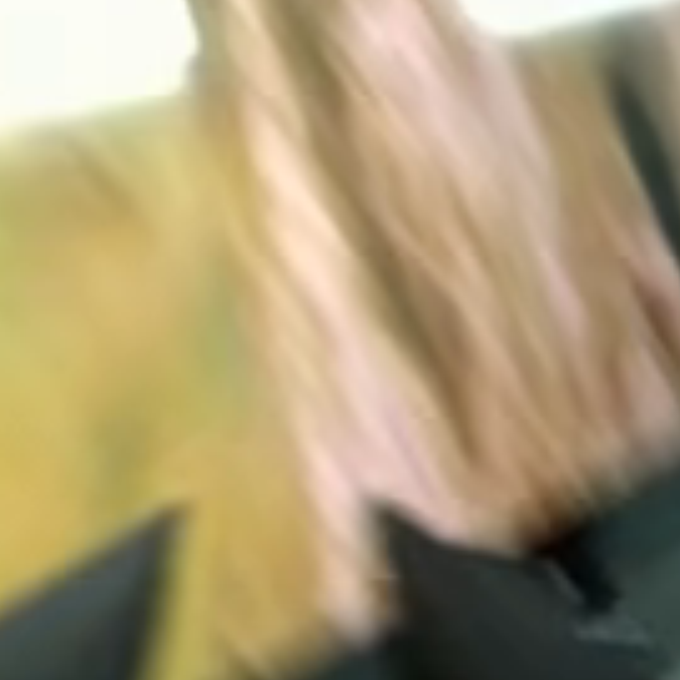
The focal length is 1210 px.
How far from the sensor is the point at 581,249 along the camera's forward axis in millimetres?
440

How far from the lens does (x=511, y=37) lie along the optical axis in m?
0.417

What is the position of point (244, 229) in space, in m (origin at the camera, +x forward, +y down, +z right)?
(0.354, -0.032, -0.028)

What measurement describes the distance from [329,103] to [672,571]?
0.224 meters

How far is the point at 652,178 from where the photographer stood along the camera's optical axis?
463 mm

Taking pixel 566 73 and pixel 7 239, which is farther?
pixel 566 73

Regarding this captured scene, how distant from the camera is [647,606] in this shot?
0.454 metres

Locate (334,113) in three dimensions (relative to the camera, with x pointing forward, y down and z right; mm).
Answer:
(374, -70, -2)

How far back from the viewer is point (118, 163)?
0.331 metres

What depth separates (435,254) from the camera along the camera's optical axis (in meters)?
0.399

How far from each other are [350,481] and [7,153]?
0.143 metres

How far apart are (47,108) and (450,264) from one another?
0.146 metres

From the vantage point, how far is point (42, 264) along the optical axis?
316 mm

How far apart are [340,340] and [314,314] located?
0.012 m

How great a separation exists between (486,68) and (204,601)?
200mm

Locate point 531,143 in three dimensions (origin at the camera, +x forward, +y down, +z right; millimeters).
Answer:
(425, -68, 66)

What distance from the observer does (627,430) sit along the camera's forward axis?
451 millimetres

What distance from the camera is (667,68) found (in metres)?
0.469

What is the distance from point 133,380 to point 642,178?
22.5cm
